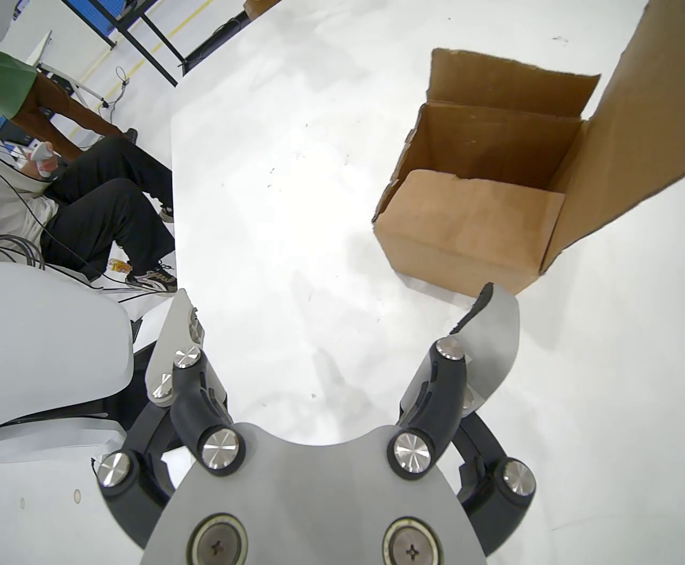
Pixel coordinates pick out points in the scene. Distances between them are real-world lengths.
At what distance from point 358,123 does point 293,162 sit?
0.273ft

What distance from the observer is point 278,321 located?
24.0 centimetres

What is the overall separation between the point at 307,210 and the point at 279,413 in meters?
0.189

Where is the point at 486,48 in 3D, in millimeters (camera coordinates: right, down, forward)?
(161, -229, 228)

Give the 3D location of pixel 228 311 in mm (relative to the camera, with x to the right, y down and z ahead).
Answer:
(-100, 33, 269)

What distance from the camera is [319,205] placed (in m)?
0.258

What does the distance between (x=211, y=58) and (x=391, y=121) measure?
43.0 centimetres

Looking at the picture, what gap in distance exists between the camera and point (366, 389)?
0.630ft

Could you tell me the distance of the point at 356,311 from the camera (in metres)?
0.212

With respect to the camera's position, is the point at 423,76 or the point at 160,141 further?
the point at 160,141

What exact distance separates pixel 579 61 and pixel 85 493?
88.24 inches

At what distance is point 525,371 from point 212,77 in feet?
1.939

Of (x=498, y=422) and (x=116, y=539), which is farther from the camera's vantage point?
(x=116, y=539)

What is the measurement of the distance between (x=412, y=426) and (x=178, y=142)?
505mm

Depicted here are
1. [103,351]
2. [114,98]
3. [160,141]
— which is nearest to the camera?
[103,351]

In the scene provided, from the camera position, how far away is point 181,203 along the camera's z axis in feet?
1.176

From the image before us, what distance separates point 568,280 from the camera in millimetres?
157

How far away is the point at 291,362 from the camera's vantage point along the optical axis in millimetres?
224

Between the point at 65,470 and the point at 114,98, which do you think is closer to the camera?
the point at 65,470

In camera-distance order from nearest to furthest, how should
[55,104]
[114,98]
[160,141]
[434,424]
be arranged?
[434,424]
[55,104]
[160,141]
[114,98]

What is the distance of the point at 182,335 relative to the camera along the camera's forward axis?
0.314 feet

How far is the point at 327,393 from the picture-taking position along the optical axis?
0.203 m

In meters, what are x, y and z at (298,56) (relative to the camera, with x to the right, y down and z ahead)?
(-0.035, -0.314, 0.345)
